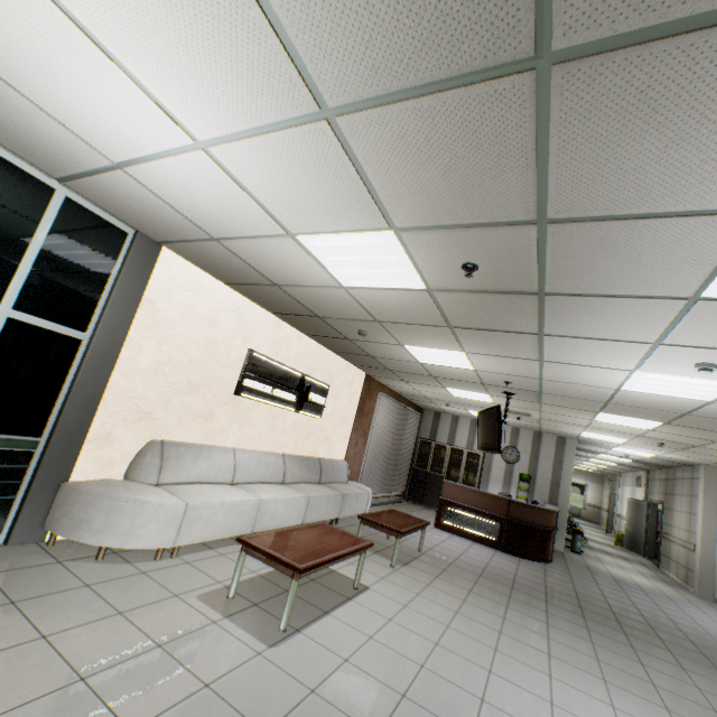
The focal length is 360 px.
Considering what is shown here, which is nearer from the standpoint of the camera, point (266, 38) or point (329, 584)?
point (266, 38)

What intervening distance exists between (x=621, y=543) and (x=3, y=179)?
20.5m

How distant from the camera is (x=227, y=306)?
5.14m

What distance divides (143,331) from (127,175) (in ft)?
5.91

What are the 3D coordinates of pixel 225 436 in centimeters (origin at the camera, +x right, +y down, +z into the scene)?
(-200, 117, 540)

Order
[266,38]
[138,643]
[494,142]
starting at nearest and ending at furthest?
[266,38], [494,142], [138,643]

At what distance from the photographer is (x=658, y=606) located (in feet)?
23.1

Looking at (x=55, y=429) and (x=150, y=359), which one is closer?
(x=55, y=429)

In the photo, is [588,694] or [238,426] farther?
[238,426]

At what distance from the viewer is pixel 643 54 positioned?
128cm

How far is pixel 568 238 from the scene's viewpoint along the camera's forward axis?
91.3 inches

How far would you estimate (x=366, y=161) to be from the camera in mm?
2115

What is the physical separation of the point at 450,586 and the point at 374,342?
3822 millimetres

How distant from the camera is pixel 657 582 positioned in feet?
31.1

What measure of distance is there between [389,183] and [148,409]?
12.5 feet

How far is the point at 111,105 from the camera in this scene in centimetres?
219

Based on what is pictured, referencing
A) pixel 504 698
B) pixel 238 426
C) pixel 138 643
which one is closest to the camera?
pixel 138 643

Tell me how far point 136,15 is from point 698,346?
4725mm

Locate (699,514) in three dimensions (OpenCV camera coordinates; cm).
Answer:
(904, 414, 950)

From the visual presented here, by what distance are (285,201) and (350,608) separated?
3.99 meters

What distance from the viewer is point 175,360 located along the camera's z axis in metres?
4.54

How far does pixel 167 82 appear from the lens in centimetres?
192

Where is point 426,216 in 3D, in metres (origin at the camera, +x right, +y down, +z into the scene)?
(0.47, -0.98, 2.47)
